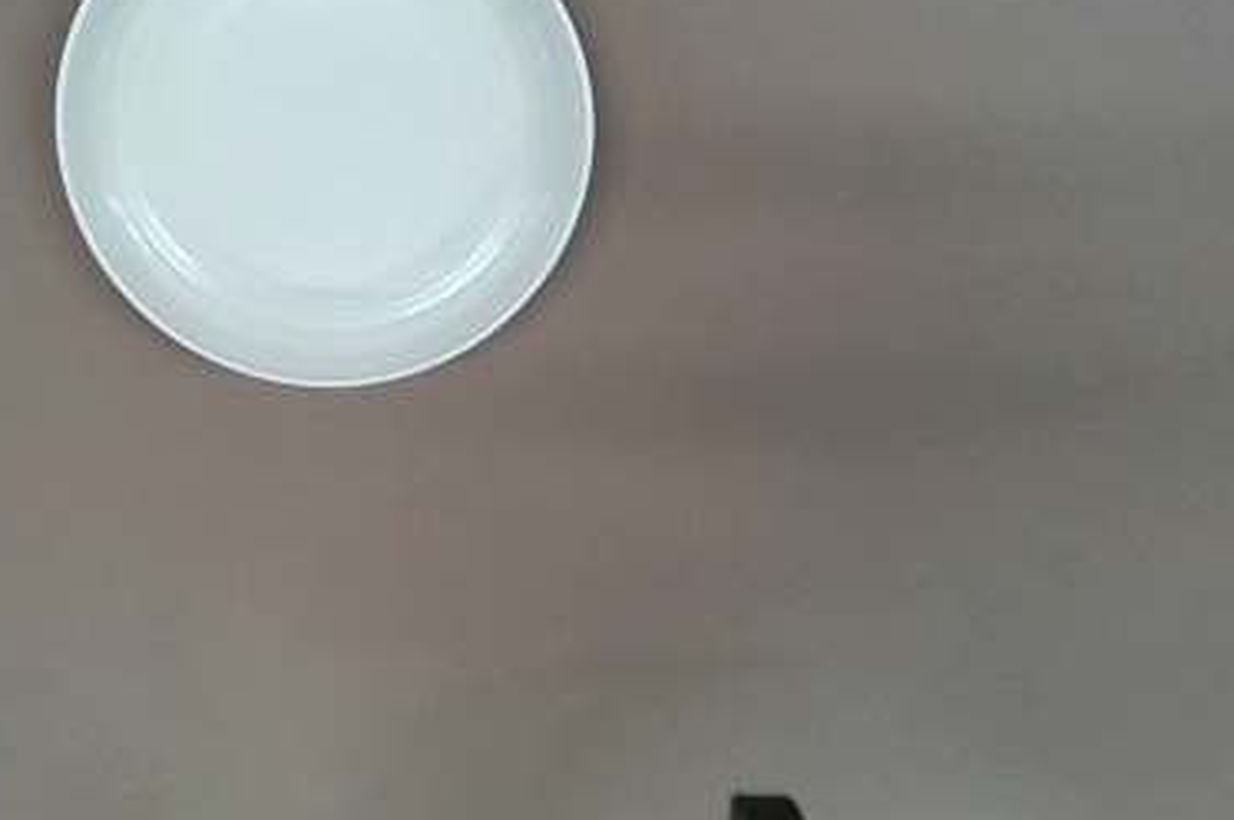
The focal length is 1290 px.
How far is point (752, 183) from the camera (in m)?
0.514
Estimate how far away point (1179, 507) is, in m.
0.584
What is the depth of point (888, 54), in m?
0.497
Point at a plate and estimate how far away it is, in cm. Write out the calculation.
Position in the image: (325, 110)
Edge pixels: (57, 122), (590, 122)
Span in the image = 590 - 57 = 533 px
Real span: about 19.6 cm
Distance = focal length * real span / span in the image = 1290 * 19.6 / 533 = 47.4 cm
